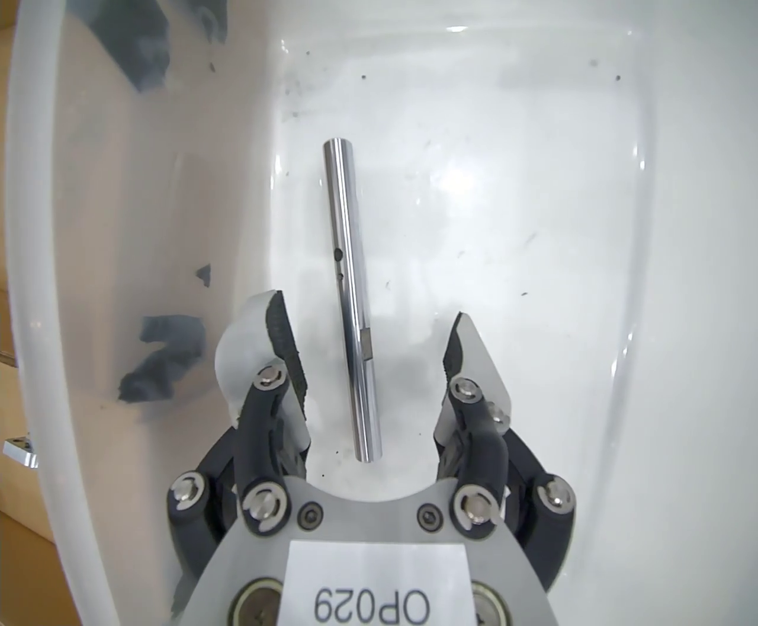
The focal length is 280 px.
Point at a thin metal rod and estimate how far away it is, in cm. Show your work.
Location: (349, 295)
Edges: (336, 138), (371, 462)
Size in pixels = √((371 - 336)² + (462 - 138)²) = 326 px
Actual size ≈ 16.4 cm
Distance = focal length × actual size / size in pixels = 280 × 16.4 / 326 = 14.1 cm
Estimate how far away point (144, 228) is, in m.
0.08
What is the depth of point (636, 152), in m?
0.11
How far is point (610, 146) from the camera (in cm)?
11.5
